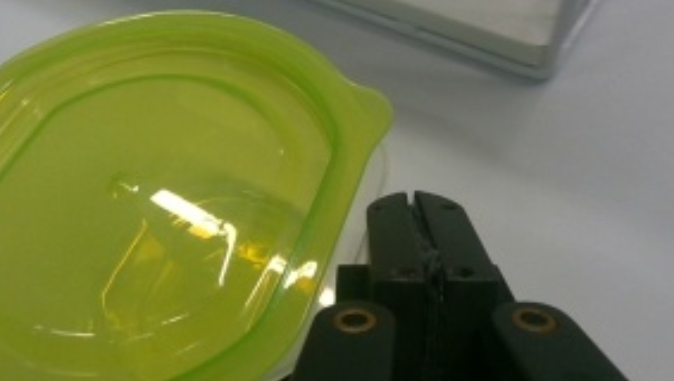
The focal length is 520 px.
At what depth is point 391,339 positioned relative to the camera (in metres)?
0.067

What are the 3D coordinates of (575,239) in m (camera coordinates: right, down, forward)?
(0.074, 0.015, 0.157)

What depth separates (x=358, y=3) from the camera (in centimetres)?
21.7

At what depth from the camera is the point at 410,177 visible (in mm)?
178

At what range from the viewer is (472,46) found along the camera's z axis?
0.197 m

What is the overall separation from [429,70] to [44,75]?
140 mm

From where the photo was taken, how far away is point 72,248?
16.8cm

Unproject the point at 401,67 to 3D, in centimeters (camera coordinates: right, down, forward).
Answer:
(2.6, -4.8, 20.5)

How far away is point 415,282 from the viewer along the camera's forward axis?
7.7 centimetres

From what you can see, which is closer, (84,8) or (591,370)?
(591,370)

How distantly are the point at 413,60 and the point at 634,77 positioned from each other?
8.3cm

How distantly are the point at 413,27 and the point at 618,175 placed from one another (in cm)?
9.6

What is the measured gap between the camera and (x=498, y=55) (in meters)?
0.193

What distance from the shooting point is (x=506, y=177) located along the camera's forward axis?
17.2cm

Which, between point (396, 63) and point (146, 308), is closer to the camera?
point (146, 308)

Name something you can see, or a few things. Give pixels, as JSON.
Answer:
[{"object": "green lid", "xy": [117, 220]}]

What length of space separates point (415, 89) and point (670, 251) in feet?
0.337

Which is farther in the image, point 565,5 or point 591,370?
point 565,5
